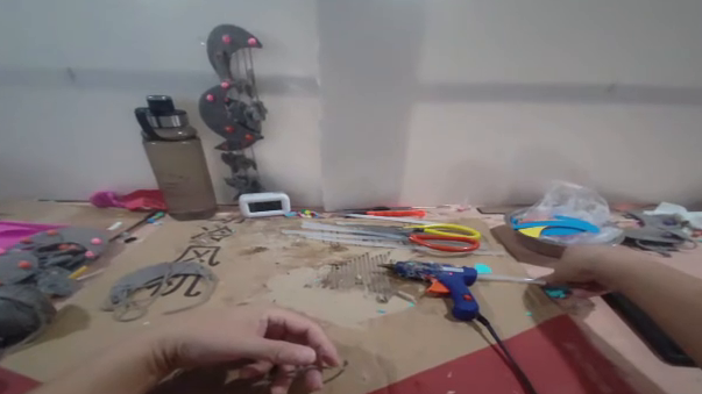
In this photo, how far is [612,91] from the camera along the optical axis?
2.054 feet

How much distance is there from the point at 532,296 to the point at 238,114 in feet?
1.726

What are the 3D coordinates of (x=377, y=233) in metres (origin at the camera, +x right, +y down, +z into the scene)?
(0.043, 0.080, 0.586)

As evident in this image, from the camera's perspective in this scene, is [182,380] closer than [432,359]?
Yes

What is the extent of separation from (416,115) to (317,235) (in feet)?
0.991

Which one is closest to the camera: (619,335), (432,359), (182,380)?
(182,380)

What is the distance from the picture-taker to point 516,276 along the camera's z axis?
0.462 metres

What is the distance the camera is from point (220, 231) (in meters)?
0.587

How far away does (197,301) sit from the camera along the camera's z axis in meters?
0.405

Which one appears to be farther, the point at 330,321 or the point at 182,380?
the point at 330,321

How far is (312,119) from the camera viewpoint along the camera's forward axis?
604mm

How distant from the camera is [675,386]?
29.7 cm

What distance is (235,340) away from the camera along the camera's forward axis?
25.2 centimetres

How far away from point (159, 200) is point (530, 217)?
0.647 meters

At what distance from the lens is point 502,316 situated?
38.1 cm

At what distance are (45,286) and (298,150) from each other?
41.4cm

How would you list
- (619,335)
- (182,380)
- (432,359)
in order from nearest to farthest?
(182,380), (432,359), (619,335)

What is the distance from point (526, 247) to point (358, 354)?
375mm

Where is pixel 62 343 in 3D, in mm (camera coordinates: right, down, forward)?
(-278, 187, 334)

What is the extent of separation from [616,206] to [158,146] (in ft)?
2.890

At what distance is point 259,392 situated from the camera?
0.274 metres

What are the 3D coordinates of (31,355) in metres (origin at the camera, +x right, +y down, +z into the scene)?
(-0.298, 0.196, 0.321)
